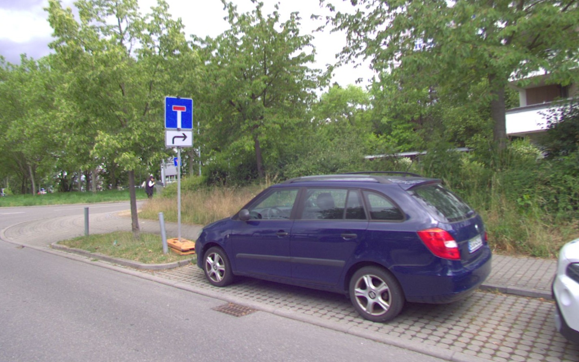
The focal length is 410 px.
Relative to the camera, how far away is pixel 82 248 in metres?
9.18

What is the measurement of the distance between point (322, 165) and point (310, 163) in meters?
0.68

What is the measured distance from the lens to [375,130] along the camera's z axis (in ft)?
206

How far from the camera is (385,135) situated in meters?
55.0

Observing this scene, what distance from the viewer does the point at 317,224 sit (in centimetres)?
467

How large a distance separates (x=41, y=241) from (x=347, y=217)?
1004 cm

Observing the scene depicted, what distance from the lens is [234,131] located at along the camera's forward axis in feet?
42.8

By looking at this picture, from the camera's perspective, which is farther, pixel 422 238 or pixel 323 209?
pixel 323 209

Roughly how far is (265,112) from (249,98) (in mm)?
597

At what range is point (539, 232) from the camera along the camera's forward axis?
6.75 m

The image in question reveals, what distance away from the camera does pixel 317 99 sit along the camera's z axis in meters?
13.8

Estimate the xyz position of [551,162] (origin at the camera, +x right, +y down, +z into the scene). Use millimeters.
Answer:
(5464, -380, 8785)

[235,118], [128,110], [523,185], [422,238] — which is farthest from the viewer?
[235,118]

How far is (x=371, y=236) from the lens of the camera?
4.25 metres

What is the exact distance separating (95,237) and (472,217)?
1035cm

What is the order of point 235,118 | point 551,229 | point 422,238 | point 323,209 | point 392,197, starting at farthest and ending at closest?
point 235,118 → point 551,229 → point 323,209 → point 392,197 → point 422,238

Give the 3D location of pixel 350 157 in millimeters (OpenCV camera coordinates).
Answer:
(1722, -648, 11659)

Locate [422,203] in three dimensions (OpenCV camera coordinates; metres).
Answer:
(1.35, 0.22, 4.20)

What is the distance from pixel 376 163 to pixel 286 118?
10.9 feet

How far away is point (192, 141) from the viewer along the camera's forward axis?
26.2 ft

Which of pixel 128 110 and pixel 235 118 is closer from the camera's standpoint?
pixel 128 110

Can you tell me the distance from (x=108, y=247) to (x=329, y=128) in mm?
7853

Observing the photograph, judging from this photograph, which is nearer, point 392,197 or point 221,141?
point 392,197
